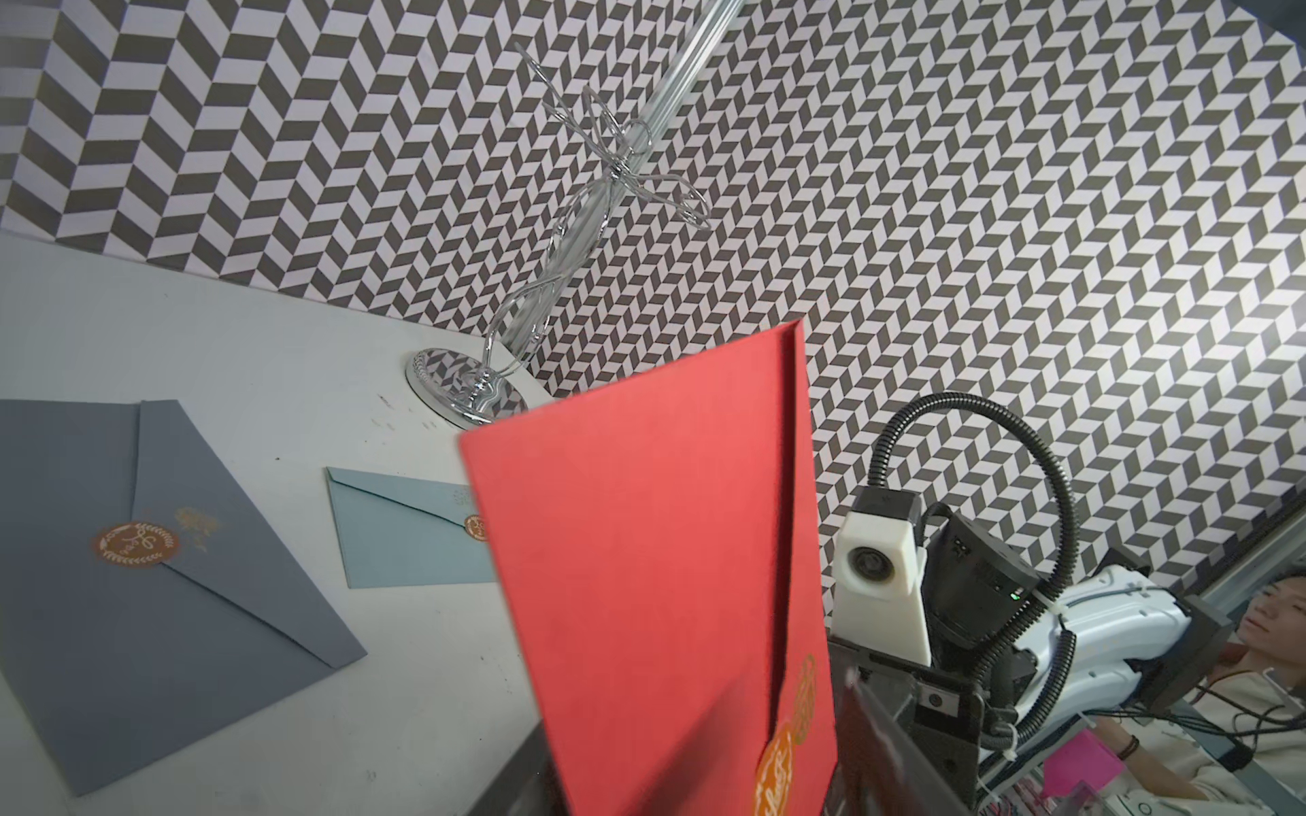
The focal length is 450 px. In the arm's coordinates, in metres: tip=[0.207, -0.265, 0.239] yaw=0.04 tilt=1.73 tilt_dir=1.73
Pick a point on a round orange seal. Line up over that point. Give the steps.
Round orange seal: pixel (152, 539)
Spot straight below the gripper: (694, 697)
Error right in the picture ≈ -0.216 m
Error up in the picture ≈ 0.155 m
Picture right, in the arm's axes = (cos(yaw), sin(yaw)) = (cos(0.04), sin(0.04)) = (0.999, 0.040)
Picture up, in the arm's axes = (-sin(yaw), cos(yaw)) = (-0.040, 0.999)
Move = error right · picture right + error up · picture up = -0.216 · (0.999, 0.040) + 0.155 · (-0.040, 0.999) = (-0.222, 0.146) m
Target = tip + move = (0.207, -0.265) + (-0.222, 0.146) = (-0.015, -0.119) m
Distance to move = √((-0.222)² + 0.146²) = 0.266 m
Lined up to begin with (within 0.02 m)? 0.266 ≥ 0.02, so no
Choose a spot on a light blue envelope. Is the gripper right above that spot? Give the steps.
Light blue envelope: pixel (405, 522)
Spot straight below the gripper: (694, 697)
Error right in the picture ≈ -0.136 m
Error up in the picture ≈ 0.268 m
Picture right, in the arm's axes = (cos(yaw), sin(yaw)) = (cos(0.04), sin(0.04)) = (0.999, 0.040)
Picture up, in the arm's axes = (-sin(yaw), cos(yaw)) = (-0.040, 0.999)
Move = error right · picture right + error up · picture up = -0.136 · (0.999, 0.040) + 0.268 · (-0.040, 0.999) = (-0.147, 0.262) m
Target = tip + move = (0.207, -0.265) + (-0.147, 0.262) = (0.060, -0.003) m
Distance to move = √((-0.147)² + 0.262²) = 0.300 m
Lined up (within 0.02 m)? 0.300 ≥ 0.02, so no
